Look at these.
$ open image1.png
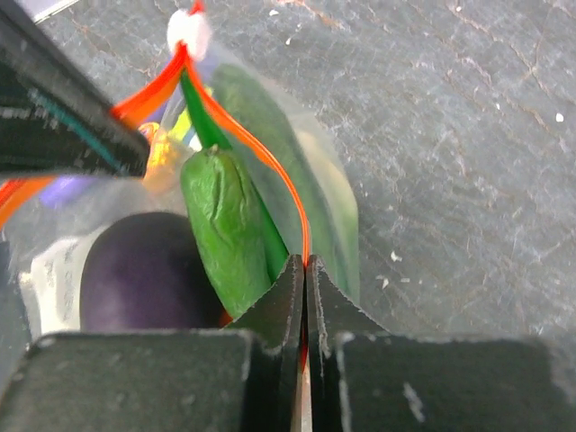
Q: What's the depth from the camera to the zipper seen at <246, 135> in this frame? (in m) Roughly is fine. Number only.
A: 0.16
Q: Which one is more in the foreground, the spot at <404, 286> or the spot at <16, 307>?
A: spot at <404, 286>
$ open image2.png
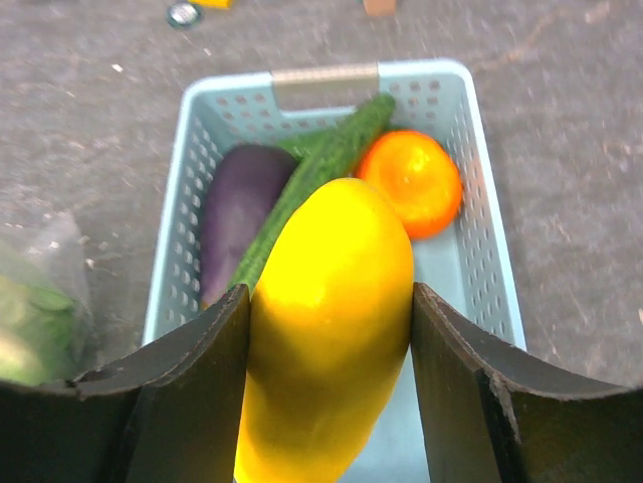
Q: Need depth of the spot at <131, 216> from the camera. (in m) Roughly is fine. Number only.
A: 0.39
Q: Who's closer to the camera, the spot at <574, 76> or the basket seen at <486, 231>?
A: basket seen at <486, 231>
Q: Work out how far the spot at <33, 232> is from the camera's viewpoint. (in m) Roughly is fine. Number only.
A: 0.39
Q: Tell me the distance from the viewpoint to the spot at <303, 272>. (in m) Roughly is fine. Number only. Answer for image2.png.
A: 0.12
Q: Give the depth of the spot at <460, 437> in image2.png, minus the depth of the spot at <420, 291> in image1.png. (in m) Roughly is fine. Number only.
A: -0.25
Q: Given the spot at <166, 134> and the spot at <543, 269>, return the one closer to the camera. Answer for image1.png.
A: spot at <543, 269>
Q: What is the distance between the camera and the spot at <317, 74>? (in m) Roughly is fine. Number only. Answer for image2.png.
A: 0.32
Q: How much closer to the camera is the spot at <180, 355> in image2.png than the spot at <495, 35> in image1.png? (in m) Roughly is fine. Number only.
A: 0.30
